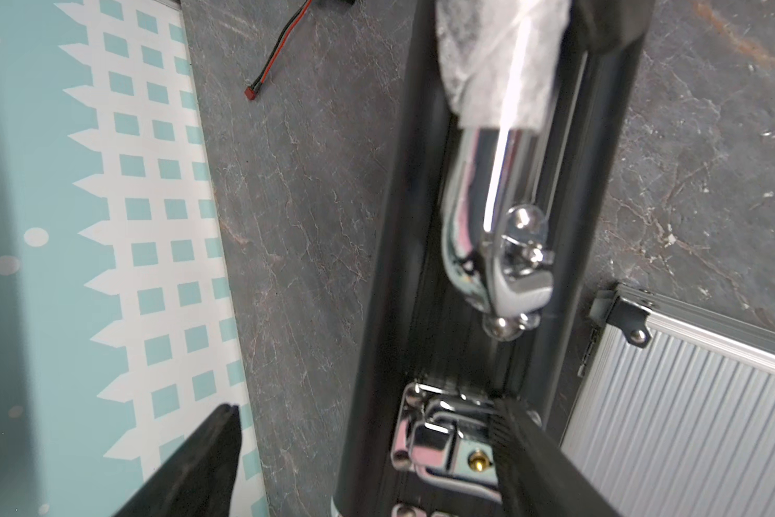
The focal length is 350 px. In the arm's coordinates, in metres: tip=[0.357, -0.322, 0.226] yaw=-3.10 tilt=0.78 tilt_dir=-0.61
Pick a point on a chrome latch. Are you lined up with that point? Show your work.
Chrome latch: at (440, 448)
Where the gripper would land if it went straight down: (386, 406)
Gap right in the image ~ 0.016 m
Gap up in the image ~ -0.008 m
Image right, in the arm's axes = (cos(yaw), sin(yaw)) = (cos(-3.10), sin(-3.10)) = (-0.999, -0.042)
Image up, in the arm's axes = (-sin(yaw), cos(yaw)) = (0.042, -0.999)
Move = gap right * image right + gap up * image up = 0.016 * (-0.999, -0.042) + (-0.008) * (0.042, -0.999) = (-0.016, 0.007) m
Goal = tip + move = (0.357, -0.322) + (-0.016, 0.007) = (0.341, -0.315) m
Distance to move = sqrt((-0.016)**2 + 0.007**2) = 0.017 m
Lined up (within 0.02 m)? 0.017 < 0.02, so yes
